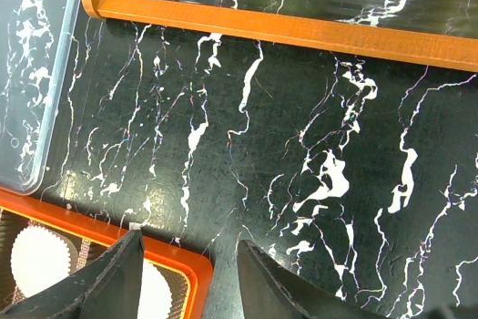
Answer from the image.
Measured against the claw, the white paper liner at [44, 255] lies left.
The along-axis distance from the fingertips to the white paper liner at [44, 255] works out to 9.9 centimeters.
